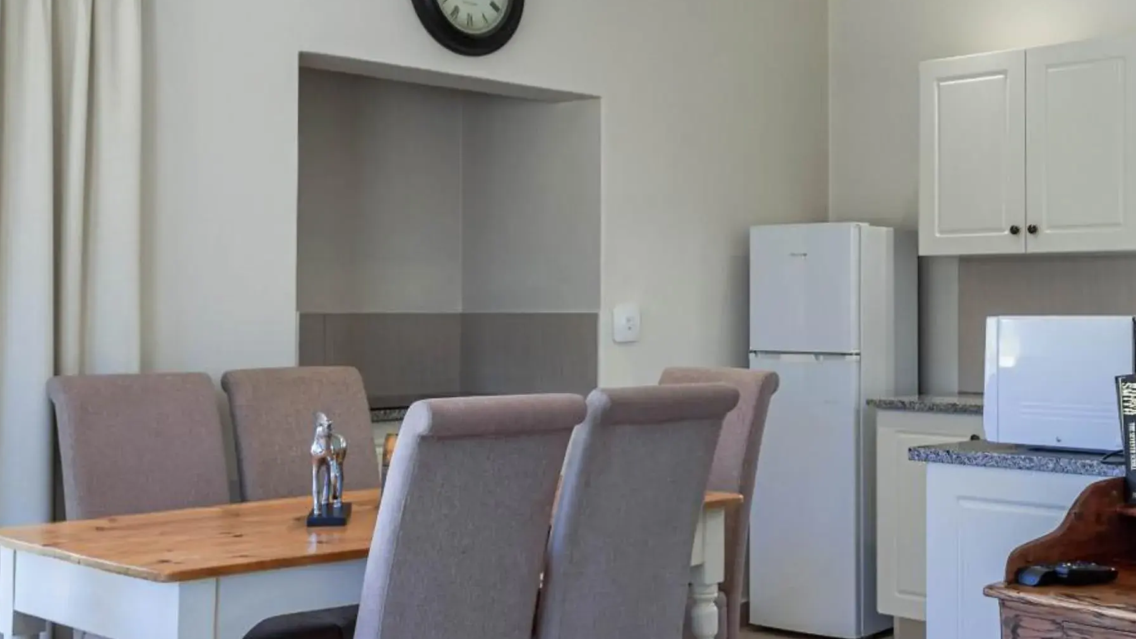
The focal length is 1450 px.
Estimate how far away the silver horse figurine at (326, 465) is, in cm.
301.0
